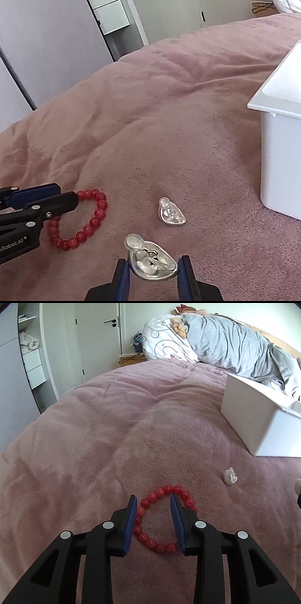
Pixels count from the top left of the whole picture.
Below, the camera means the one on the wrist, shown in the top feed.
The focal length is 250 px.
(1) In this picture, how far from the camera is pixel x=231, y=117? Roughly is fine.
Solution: roughly 277 mm
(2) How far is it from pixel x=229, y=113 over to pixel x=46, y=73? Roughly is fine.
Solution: roughly 1426 mm
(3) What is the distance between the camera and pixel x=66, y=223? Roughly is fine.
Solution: roughly 240 mm
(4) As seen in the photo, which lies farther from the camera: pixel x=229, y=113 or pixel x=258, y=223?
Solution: pixel x=229, y=113
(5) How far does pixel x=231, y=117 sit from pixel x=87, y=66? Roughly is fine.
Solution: roughly 1445 mm
